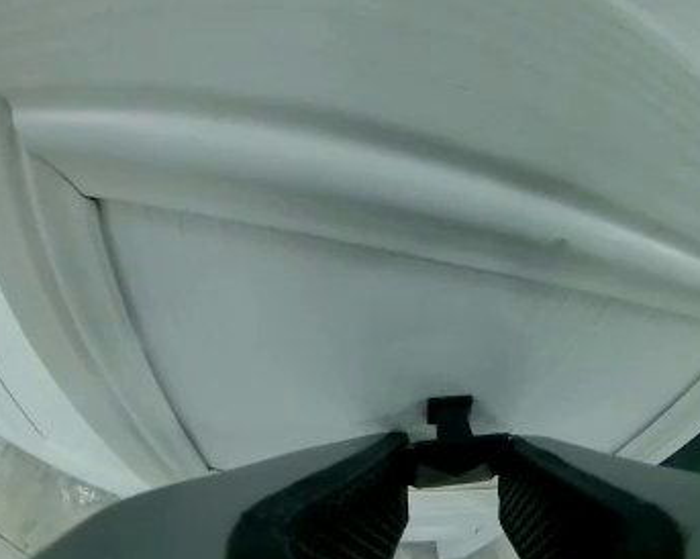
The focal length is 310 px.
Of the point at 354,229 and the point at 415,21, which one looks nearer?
the point at 415,21

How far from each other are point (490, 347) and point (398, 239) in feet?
0.16

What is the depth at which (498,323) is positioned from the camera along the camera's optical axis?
0.265ft

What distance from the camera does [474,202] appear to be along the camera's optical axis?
0.191 ft

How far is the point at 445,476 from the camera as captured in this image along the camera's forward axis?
0.287 ft

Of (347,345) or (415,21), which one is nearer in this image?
(415,21)

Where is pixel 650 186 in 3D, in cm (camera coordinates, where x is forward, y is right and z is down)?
(4.8, 6.8, -2.3)

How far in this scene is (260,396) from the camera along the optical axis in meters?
0.12

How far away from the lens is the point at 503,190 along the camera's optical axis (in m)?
0.06

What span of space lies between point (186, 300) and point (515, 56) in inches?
4.07

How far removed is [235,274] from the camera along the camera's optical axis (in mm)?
85

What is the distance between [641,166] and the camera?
0.151ft

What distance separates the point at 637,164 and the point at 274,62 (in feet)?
0.25

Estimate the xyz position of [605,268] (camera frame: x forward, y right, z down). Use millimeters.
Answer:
(61, 65, -3)

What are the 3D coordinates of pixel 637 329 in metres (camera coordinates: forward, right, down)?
(0.073, 0.096, 0.018)

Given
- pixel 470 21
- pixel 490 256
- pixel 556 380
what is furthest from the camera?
pixel 556 380

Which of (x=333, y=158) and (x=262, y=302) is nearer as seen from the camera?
(x=333, y=158)

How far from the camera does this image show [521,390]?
0.09 metres

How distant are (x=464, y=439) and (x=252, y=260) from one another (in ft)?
0.27

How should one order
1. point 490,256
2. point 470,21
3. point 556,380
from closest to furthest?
point 470,21 < point 490,256 < point 556,380

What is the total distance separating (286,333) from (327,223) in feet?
0.14

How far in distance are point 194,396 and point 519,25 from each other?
0.16 m

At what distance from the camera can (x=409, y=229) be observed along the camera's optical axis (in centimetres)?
6.5
